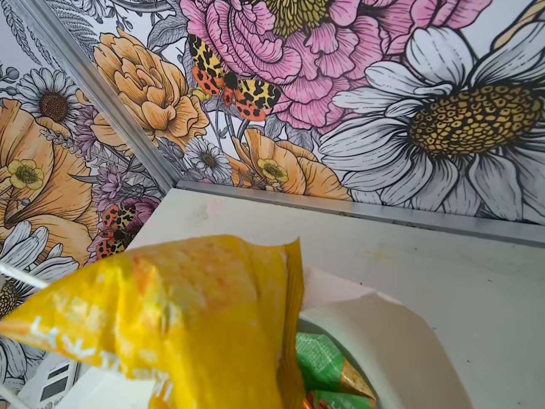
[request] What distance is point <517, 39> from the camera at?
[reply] ~26.8 centimeters
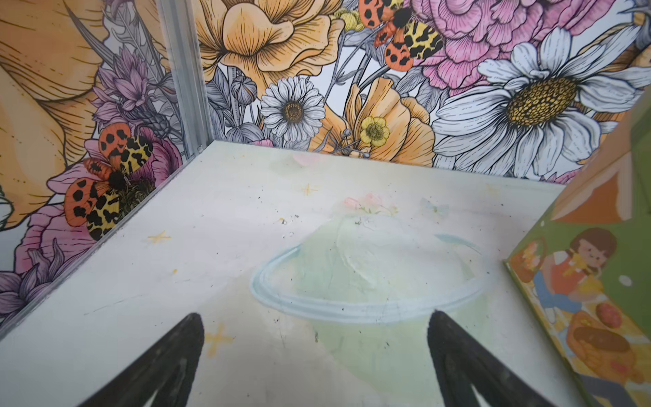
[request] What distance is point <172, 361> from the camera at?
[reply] ~8.0 centimeters
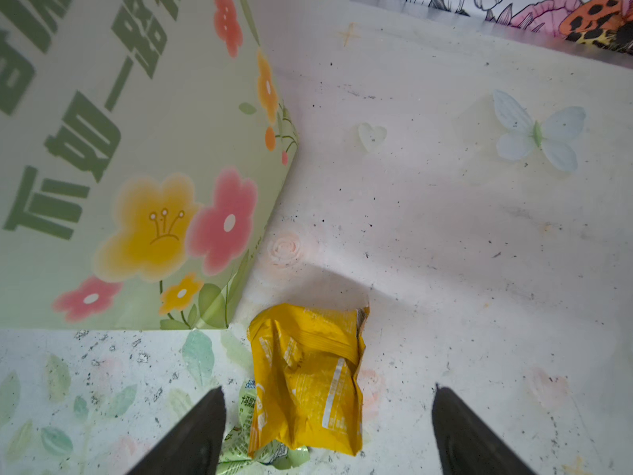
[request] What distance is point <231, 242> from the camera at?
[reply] ~22.1 centimeters
